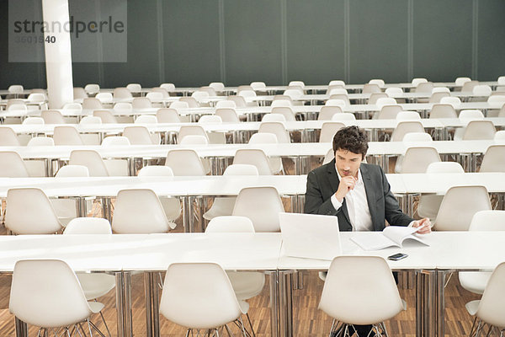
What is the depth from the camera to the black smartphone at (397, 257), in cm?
381.4
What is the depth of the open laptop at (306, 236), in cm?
380.9
